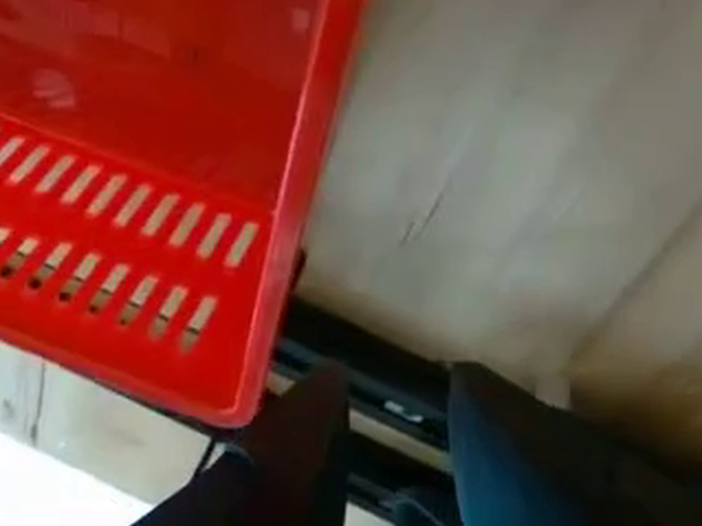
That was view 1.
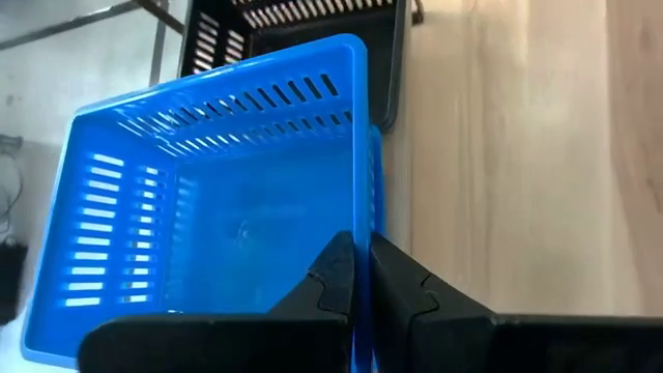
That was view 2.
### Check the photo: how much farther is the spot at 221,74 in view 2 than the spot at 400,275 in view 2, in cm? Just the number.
6.4

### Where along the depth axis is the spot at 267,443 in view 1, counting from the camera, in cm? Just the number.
7.6

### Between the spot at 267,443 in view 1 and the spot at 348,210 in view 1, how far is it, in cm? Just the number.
16.7

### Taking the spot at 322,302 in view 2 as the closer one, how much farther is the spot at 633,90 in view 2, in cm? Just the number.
14.3

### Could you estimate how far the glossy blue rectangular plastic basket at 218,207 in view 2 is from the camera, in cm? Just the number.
19.4

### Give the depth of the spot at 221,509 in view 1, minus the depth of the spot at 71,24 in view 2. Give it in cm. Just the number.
-203.9

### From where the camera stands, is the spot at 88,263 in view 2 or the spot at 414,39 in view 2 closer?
spot at 88,263 in view 2

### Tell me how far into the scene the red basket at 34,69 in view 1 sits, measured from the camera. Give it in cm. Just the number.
23.0

